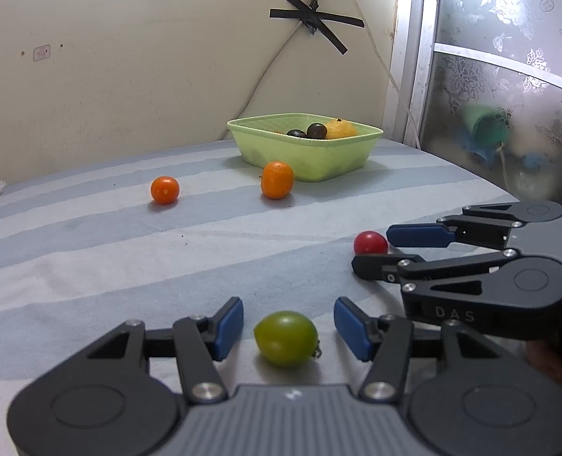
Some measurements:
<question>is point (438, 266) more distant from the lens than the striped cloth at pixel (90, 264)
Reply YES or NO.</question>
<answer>NO</answer>
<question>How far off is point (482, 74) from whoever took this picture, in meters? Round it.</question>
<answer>About 0.45 meters from the camera.</answer>
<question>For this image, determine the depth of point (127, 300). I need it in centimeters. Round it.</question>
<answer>I'd estimate 16 centimeters.</answer>
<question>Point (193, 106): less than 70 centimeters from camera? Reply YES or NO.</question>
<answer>YES</answer>
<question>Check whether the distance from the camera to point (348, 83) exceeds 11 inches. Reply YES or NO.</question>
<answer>YES</answer>
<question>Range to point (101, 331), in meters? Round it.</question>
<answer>Close to 0.14 meters.</answer>
